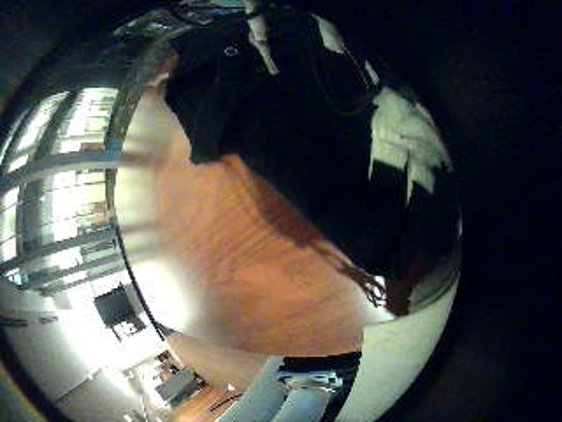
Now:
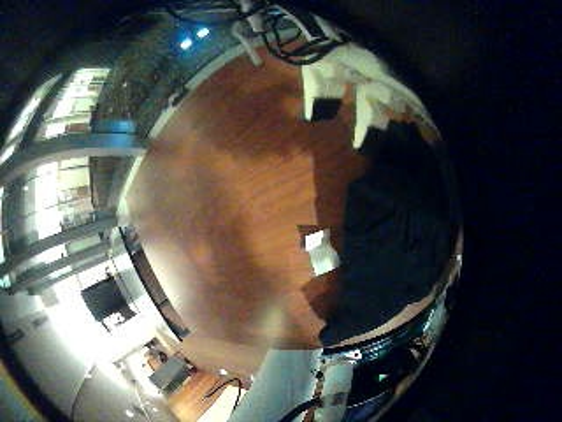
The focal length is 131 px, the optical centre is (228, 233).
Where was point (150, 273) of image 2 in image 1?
hidden
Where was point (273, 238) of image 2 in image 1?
[154, 190]
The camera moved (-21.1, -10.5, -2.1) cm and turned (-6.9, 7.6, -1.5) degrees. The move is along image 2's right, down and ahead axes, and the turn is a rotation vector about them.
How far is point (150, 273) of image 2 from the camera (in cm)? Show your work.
In image 1: hidden, so can't triangulate
Estimated depth ≈ 245.7 cm
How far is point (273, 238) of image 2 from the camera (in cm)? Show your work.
In image 1: (154, 190)
Lens distortion: too large to triangulate
Estimated depth ≈ 18.9 cm
